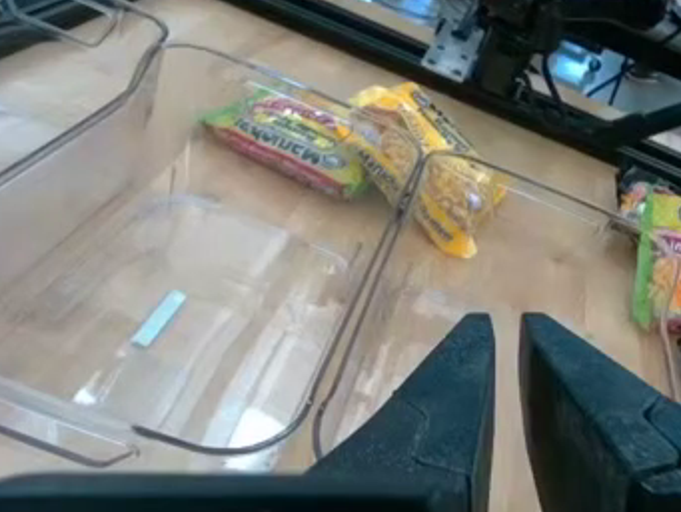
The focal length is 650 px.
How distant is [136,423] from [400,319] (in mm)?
171

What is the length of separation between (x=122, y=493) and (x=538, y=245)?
1.741 ft

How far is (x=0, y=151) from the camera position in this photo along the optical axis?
17.95 inches

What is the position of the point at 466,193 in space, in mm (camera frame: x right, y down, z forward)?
(92, -46, 463)

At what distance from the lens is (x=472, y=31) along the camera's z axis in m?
0.711

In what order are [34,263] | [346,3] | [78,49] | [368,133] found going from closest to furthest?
[34,263], [368,133], [78,49], [346,3]

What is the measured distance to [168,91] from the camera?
0.563 meters

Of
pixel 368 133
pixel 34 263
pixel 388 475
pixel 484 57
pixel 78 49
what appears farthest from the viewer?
pixel 484 57

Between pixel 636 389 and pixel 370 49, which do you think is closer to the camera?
pixel 636 389

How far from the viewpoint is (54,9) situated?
1.900 feet

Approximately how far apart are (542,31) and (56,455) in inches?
22.52

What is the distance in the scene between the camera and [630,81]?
1.004 meters

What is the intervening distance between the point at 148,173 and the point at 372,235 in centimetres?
16.2

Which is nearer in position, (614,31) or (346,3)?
(346,3)

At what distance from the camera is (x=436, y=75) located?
0.698 m

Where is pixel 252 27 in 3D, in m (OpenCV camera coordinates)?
(-0.090, -0.242, 0.702)

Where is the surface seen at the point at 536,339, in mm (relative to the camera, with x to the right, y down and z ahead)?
(28, 12, 91)

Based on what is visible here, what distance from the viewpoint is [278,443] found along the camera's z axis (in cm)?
33.3

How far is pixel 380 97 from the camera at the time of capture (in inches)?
20.43

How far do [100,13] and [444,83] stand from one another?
0.340 meters

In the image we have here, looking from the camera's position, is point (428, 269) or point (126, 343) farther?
point (428, 269)

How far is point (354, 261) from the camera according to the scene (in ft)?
1.515

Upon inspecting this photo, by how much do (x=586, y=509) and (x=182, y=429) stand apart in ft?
0.951
